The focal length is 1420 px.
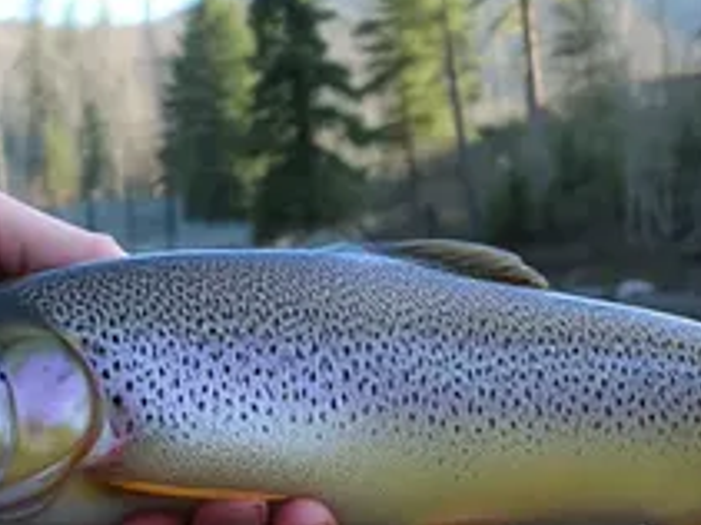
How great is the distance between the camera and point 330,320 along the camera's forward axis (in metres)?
2.48

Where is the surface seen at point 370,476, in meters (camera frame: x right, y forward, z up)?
(0.03, 2.42, -0.37)

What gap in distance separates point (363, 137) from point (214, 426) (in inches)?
1916

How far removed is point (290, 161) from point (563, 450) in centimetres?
4722

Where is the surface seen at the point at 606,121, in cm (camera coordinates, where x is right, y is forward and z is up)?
(950, 5341, 522)

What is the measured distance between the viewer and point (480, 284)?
266 cm

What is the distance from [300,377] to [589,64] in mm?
63448

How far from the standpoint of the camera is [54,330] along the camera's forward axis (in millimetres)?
2343

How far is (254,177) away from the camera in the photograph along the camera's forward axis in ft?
180

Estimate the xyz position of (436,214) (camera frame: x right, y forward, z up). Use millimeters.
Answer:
(3452, 57369, 1909)

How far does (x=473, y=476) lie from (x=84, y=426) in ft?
2.21

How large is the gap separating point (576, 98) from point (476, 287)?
58060 mm

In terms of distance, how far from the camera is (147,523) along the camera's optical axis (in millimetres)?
2399

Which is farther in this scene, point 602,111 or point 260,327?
point 602,111

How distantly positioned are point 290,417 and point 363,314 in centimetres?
25

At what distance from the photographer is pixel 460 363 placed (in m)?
2.50

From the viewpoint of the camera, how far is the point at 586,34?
65094 millimetres

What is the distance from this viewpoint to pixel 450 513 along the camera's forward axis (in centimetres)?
248

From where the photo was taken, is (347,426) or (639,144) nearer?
(347,426)

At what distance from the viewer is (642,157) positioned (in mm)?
50069
